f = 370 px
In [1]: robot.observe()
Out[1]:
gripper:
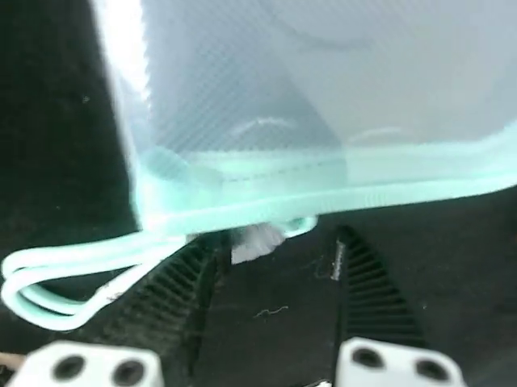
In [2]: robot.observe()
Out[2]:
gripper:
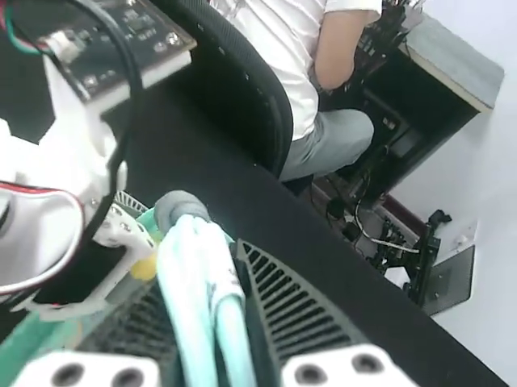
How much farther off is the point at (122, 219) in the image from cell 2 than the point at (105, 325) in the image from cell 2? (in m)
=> The point at (122, 219) in the image from cell 2 is 0.062 m farther back.
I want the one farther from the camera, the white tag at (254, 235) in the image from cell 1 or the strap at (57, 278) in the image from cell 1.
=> Farther: the strap
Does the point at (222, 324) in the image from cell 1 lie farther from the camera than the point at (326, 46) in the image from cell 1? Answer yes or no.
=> Yes
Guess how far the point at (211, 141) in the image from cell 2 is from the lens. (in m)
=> Depth: 0.555 m.
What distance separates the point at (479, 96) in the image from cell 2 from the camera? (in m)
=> It's about 1.054 m away.
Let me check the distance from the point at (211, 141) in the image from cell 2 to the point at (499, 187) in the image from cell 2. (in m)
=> About 1.147 m apart.
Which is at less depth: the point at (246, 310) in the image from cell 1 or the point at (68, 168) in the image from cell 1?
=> Closer: the point at (68, 168) in the image from cell 1
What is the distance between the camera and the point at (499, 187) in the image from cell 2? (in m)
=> That's 1.260 m.
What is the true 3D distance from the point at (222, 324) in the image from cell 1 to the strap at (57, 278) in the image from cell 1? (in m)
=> I'd say 0.084 m.
